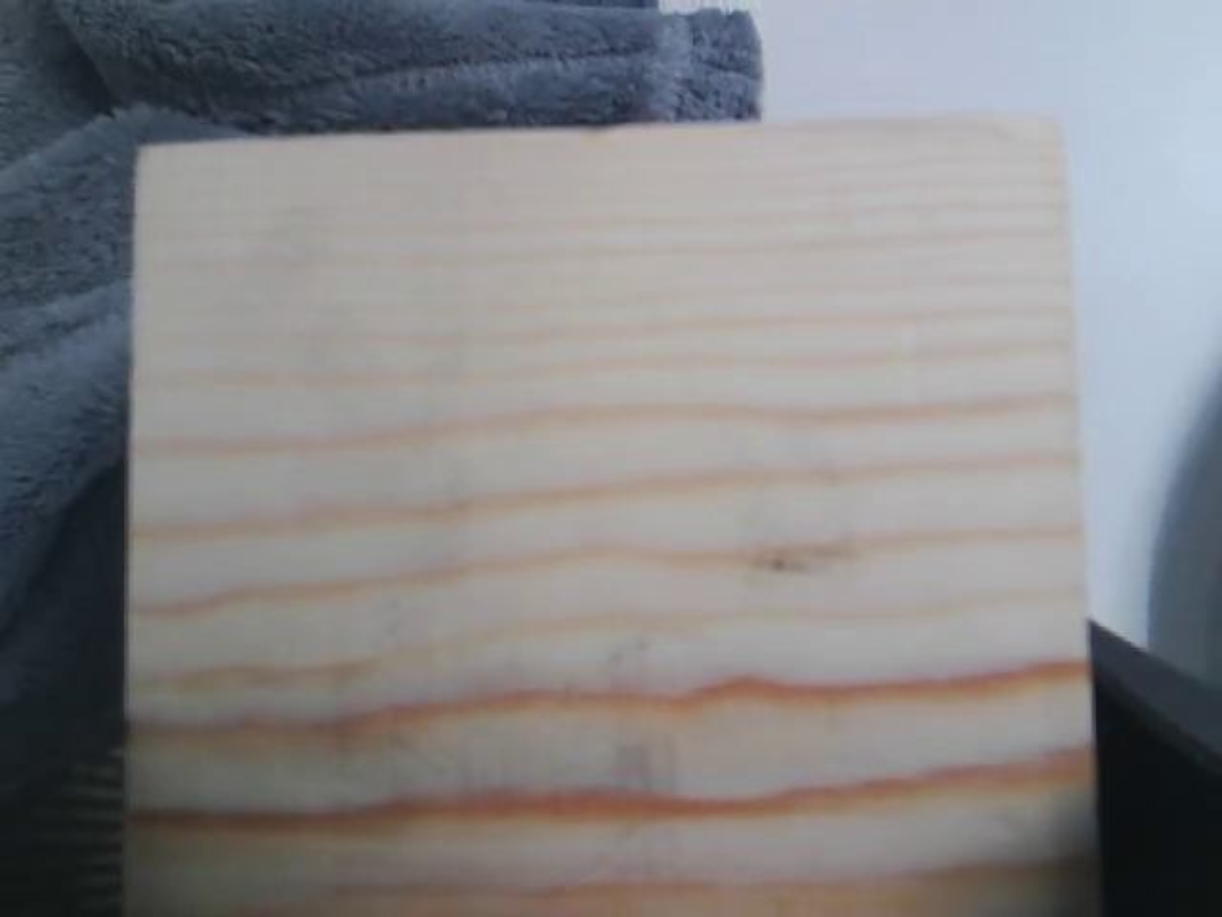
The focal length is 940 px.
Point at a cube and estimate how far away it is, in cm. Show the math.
Position in the image: (611, 497)
Edge pixels: (128, 518), (1079, 518)
Apparent size = 1079 - 128 = 951 px
Real size ≈ 6.8 cm
Depth = focal length · real size / apparent size = 940 · 6.8 / 951 = 6.7 cm
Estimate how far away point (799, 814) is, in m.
0.062
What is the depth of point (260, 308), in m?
0.068
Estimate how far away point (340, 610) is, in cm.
6.5
